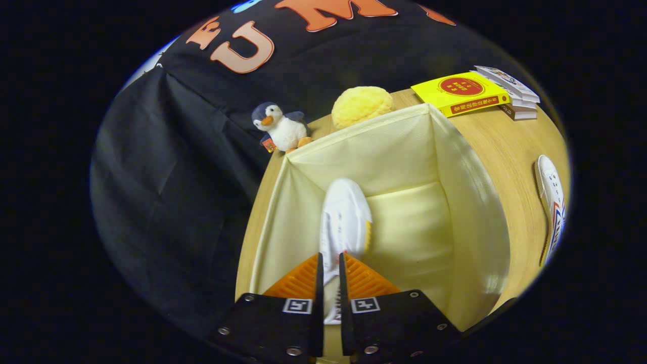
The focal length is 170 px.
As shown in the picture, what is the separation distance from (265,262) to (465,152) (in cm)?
23.4

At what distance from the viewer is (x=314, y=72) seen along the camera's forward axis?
489 millimetres

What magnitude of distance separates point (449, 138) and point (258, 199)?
20.50 inches

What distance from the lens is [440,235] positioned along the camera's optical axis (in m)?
0.189

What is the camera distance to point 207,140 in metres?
0.652

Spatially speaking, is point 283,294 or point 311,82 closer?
point 283,294

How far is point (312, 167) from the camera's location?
23.3cm

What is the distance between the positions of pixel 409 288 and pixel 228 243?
828 mm

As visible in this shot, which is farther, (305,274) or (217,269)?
(217,269)

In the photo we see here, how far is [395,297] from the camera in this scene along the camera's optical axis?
6.3 centimetres

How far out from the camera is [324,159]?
0.716 ft

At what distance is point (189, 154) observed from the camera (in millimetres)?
575

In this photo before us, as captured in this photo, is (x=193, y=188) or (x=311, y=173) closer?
(x=311, y=173)

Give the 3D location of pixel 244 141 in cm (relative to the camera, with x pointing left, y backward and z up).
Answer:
(46.1, -78.9, 29.3)

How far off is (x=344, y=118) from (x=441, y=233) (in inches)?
13.02

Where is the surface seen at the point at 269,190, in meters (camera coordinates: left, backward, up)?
(0.186, -0.492, -0.008)

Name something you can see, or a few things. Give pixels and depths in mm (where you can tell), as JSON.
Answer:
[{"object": "open storage box", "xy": [470, 202]}, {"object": "light wood-grain table", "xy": [505, 146]}, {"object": "plush penguin", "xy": [280, 129], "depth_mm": 463}, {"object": "white shoe", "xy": [343, 217]}, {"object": "knobbly yellow plush ball", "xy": [361, 106], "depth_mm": 323}]

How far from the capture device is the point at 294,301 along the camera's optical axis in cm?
6.3
